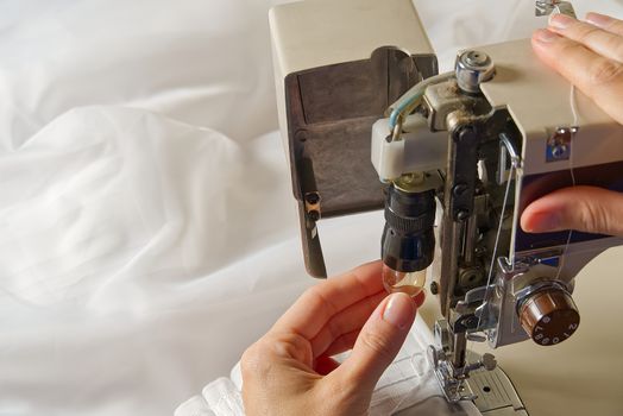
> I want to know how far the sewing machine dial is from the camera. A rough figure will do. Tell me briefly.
The sewing machine dial sits 17 inches from the camera.
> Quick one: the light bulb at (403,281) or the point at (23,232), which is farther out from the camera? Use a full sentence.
Seen from the camera, of the point at (23,232) and the light bulb at (403,281) the further one is the point at (23,232).
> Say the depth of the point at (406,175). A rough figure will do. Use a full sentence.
From the viewpoint of this photo, the point at (406,175) is 17 inches away.
